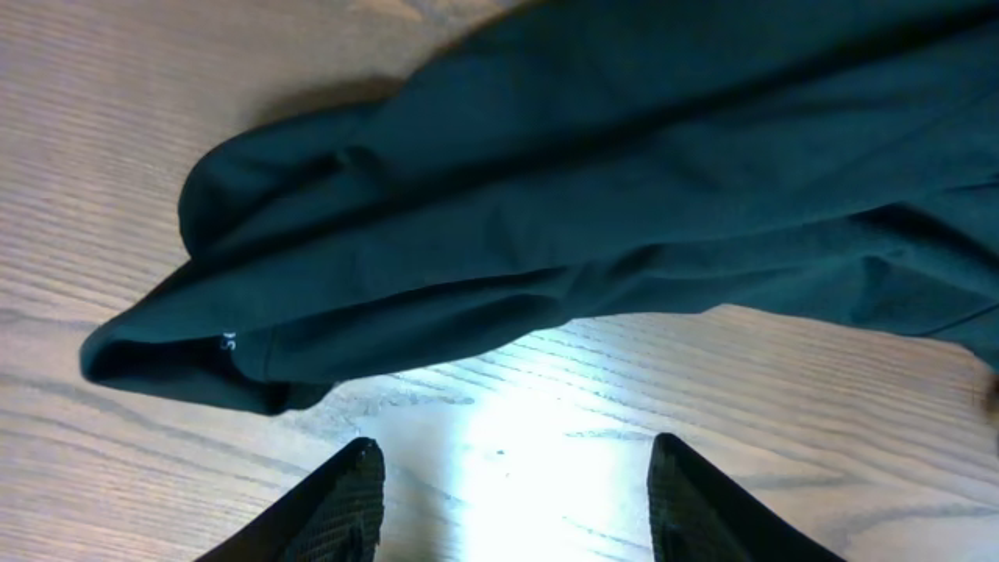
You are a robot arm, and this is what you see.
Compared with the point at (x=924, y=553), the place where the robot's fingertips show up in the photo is higher.
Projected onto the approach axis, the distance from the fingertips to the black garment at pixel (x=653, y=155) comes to 0.134 meters.
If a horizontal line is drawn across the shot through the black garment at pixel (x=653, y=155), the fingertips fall below it.
